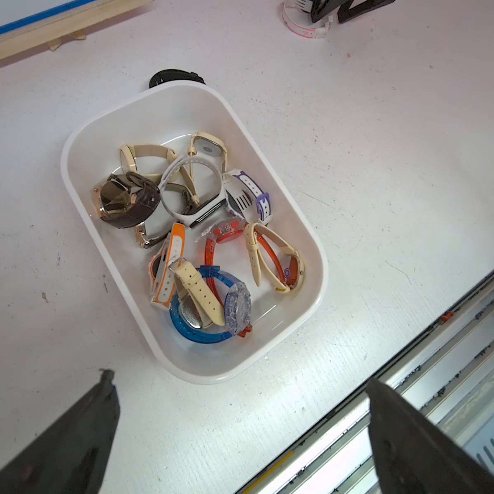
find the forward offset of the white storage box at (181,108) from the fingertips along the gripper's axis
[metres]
0.260 m.

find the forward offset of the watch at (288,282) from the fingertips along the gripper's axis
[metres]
0.170 m.

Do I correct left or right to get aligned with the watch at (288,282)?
Right.

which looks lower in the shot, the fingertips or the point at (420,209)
The fingertips.

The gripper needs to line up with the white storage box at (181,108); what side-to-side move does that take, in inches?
2.4 in left.

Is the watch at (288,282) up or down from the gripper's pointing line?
Down.

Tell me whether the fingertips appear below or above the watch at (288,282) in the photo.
Below.

